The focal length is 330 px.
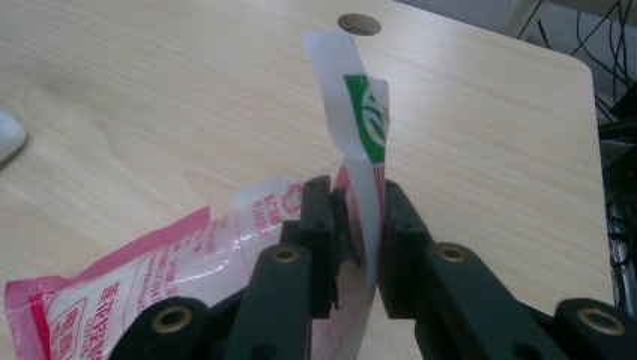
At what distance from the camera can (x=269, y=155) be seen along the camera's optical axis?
9.43 inches

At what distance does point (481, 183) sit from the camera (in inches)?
9.54

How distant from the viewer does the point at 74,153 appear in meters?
0.224

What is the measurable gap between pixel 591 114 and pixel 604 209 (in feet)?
0.387

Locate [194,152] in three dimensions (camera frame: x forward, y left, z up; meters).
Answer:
(0.235, 0.089, 0.020)

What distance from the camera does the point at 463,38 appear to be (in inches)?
14.80

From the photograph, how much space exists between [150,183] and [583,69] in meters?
0.446

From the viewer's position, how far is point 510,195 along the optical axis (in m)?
0.238

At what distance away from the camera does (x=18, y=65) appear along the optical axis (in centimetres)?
27.4

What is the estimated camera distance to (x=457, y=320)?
5.4cm

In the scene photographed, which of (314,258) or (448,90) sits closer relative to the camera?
(314,258)

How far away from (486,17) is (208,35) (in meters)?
1.845

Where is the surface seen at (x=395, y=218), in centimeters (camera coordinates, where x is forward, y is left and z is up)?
(8.0, -1.9, -0.9)

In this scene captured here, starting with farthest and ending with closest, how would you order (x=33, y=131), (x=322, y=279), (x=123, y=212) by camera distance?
(x=33, y=131) > (x=123, y=212) > (x=322, y=279)

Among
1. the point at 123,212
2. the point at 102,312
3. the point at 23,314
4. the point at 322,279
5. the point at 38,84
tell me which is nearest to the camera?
the point at 322,279

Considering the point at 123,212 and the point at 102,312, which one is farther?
the point at 123,212

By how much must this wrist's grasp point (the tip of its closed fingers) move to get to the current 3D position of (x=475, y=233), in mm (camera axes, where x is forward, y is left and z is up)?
(104, -96, -29)

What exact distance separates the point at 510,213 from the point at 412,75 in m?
0.161

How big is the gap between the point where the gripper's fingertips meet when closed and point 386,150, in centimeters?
15.1

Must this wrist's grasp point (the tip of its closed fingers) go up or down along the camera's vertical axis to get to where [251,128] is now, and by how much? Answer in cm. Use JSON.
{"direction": "up", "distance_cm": 4.7}

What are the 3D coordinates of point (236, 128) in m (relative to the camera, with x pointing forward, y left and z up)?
(0.253, 0.063, 0.040)

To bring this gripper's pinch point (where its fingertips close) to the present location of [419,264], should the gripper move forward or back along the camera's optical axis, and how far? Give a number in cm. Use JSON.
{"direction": "back", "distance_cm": 4.0}

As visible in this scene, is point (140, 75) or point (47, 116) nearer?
point (47, 116)

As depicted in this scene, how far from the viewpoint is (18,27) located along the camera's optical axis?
0.305m

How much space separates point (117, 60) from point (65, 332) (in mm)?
246

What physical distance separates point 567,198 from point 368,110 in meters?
0.236

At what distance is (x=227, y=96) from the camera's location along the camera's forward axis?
0.274 metres
